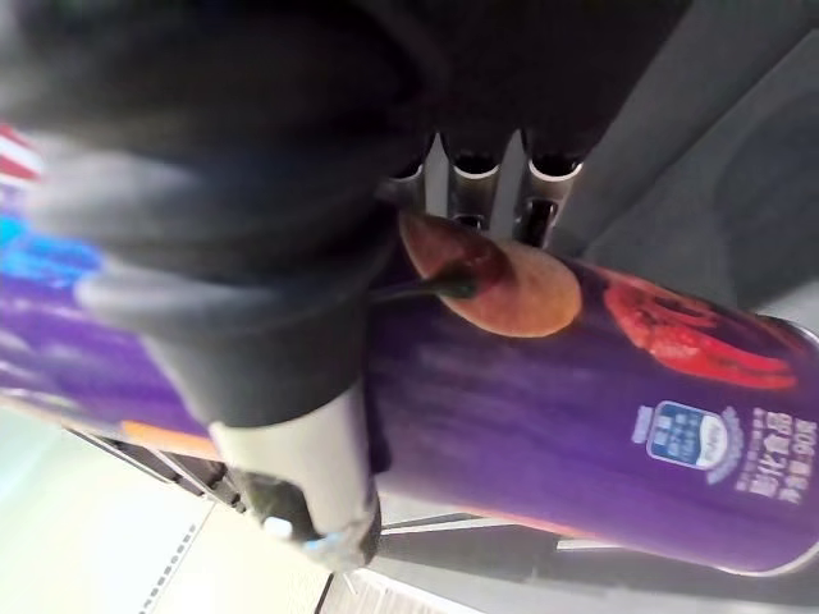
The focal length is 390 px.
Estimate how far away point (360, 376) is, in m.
0.07
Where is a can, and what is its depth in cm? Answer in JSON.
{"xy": [584, 399], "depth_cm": 8.6}
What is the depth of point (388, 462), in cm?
8.9
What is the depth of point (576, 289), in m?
0.10
